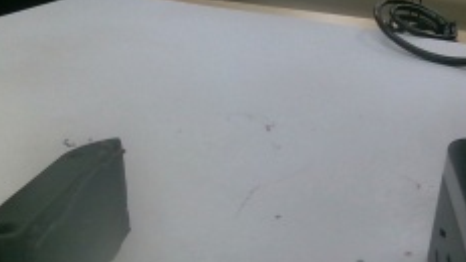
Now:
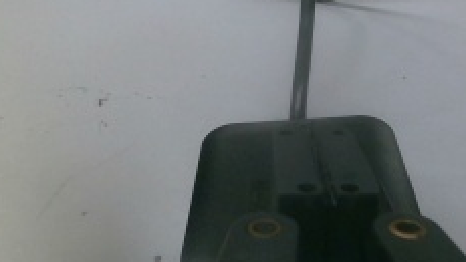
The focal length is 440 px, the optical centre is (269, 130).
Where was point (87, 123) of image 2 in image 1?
[261, 144]
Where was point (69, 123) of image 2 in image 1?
[244, 142]
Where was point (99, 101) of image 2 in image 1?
[267, 127]
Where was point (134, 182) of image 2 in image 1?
[318, 196]
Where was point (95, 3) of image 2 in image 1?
[241, 48]
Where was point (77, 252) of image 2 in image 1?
[281, 248]
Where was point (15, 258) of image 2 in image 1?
[223, 246]
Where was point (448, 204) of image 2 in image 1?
out of view
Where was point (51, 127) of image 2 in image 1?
[228, 144]
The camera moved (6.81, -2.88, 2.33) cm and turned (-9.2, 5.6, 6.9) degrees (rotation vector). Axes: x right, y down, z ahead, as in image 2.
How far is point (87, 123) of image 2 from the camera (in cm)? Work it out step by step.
Same point in image 1: (261, 144)
Lens distortion: small
Without the rotation = (261, 144) rotated by (9.2, -5.6, -6.9) degrees = (215, 77)
Disparity in x = 215 − 87 = 128 px
Pixels from centre = 215 − 269 = -54 px
Depth = (focal length × move right − pixels from centre × move ahead) / disparity = (440 × 6.81 − (-54) × 2.33) / 128 = (2996.4 − (-125.82)) / 128 = 3122.22 / 128 = 24.4 cm
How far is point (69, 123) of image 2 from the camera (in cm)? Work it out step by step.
Same point in image 1: (244, 142)
Lens distortion: small
Without the rotation = (244, 142) rotated by (9.2, -5.6, -6.9) degrees = (197, 76)
Disparity in x = 197 − 69 = 128 px
Pixels from centre = 197 − 269 = -72 px
Depth = (focal length × move right − pixels from centre × move ahead) / disparity = (440 × 6.81 − (-72) × 2.33) / 128 = (2996.4 − (-167.76)) / 128 = 3164.16 / 128 = 24.7 cm
